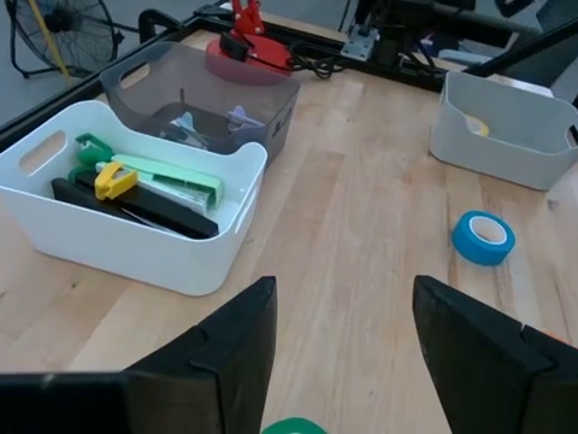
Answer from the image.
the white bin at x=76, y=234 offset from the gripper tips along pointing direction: 18 centimetres
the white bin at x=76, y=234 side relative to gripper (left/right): left
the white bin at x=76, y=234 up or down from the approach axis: down
